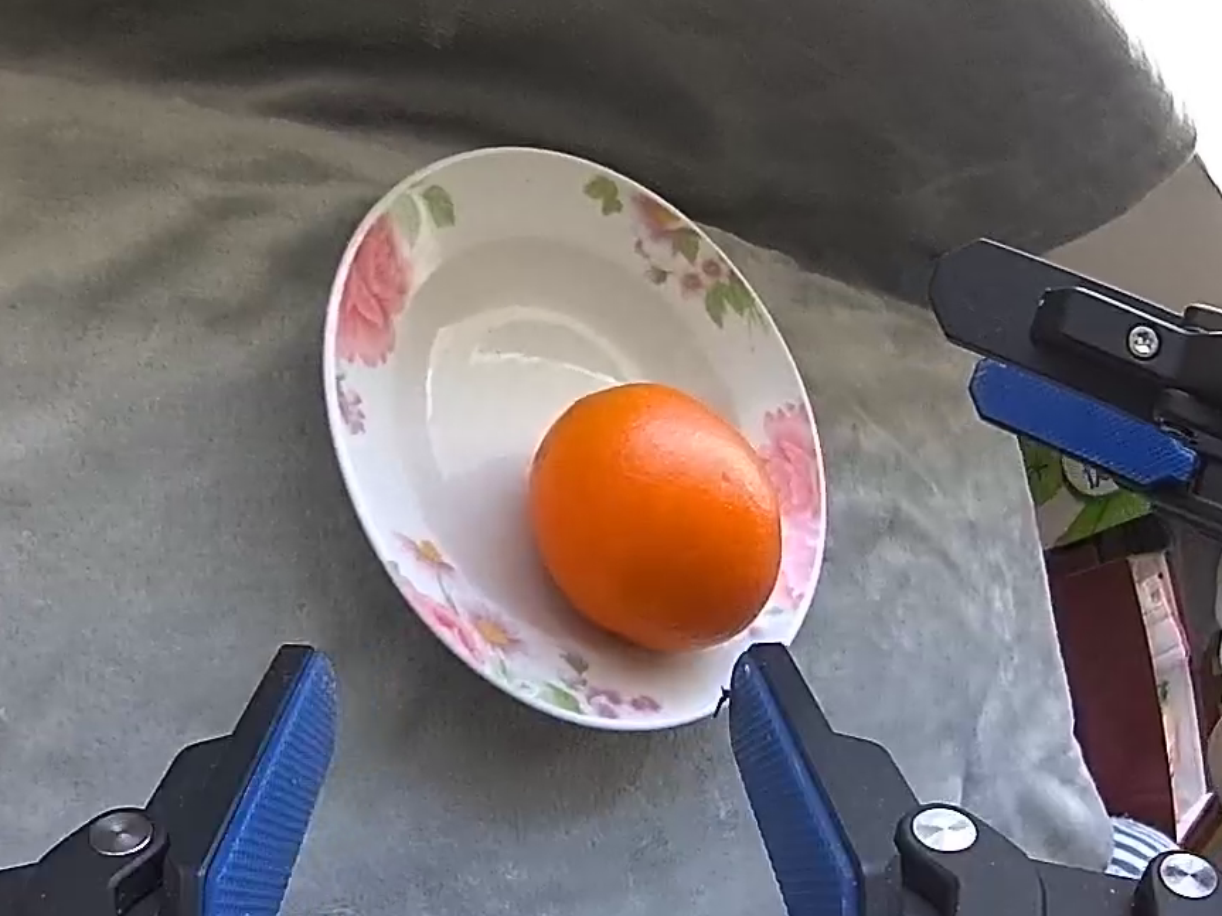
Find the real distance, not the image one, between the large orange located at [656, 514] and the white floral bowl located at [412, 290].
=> About 92 millimeters, straight-line.
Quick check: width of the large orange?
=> I'd put it at 74 millimeters.
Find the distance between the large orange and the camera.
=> Somewhere near 204 millimeters.
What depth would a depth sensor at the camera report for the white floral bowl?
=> The white floral bowl sits about 238 millimeters away.
